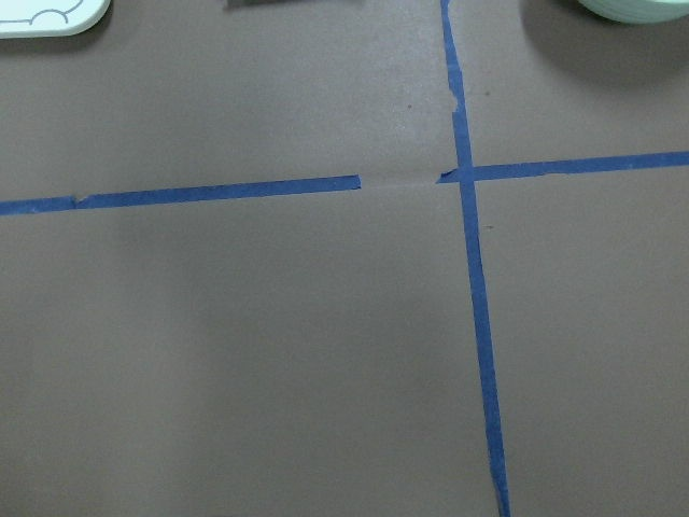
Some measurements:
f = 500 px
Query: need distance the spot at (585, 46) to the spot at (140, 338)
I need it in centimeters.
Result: about 36.5 centimeters
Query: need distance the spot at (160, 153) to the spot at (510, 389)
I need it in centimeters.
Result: about 28.0 centimeters
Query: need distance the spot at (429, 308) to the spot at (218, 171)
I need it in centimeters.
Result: about 17.0 centimeters
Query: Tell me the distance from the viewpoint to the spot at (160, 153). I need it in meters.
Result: about 0.343 meters
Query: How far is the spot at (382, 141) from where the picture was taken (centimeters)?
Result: about 34.3 centimeters
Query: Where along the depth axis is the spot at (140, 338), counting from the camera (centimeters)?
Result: about 32.3 centimeters
